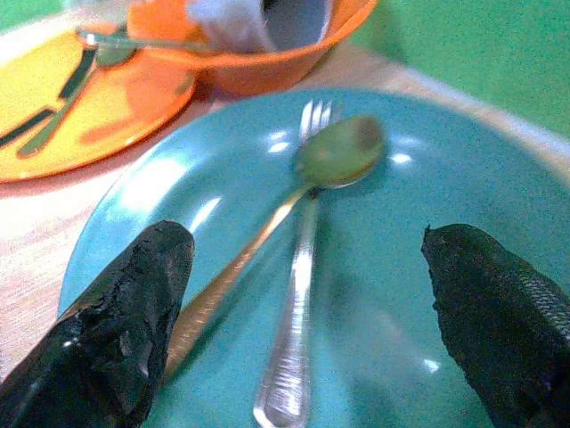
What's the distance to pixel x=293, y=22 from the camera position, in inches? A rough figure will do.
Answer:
10 in
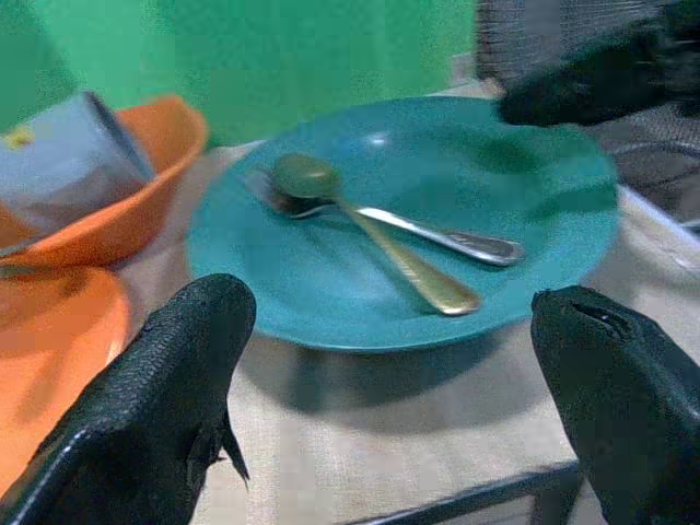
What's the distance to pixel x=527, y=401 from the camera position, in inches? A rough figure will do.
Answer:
7 in
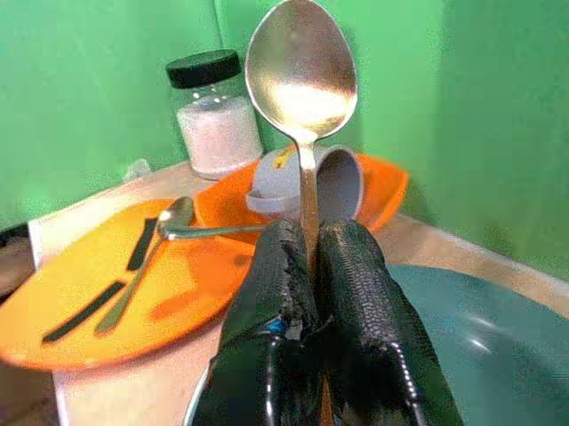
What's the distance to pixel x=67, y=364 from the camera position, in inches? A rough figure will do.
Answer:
10 in
